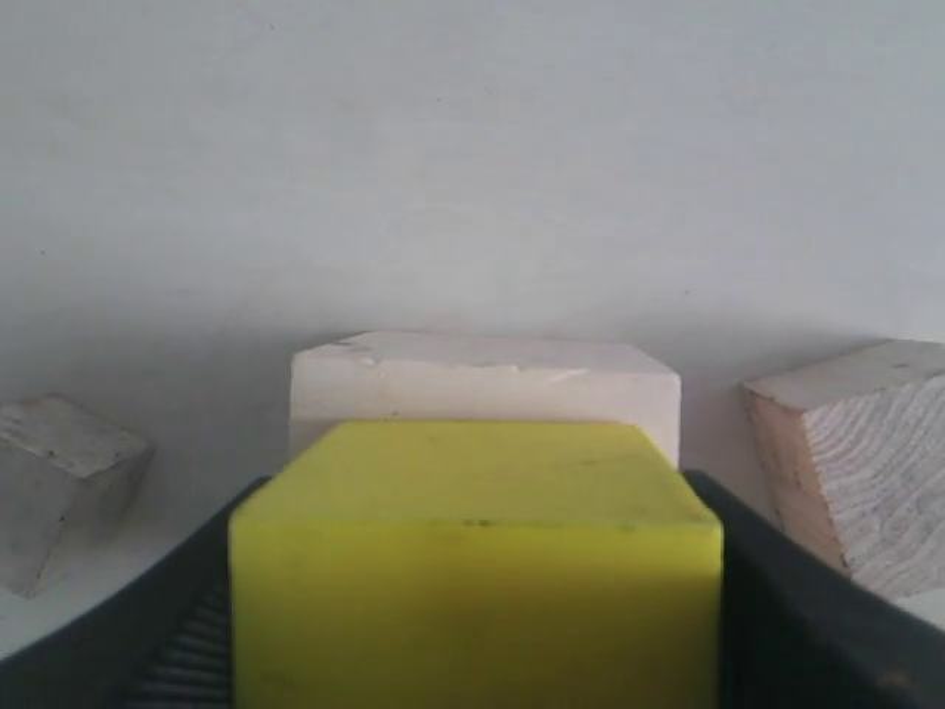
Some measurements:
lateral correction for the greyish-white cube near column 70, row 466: left
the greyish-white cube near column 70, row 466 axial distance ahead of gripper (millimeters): 81
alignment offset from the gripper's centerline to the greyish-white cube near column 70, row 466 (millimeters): left 113, then down 36
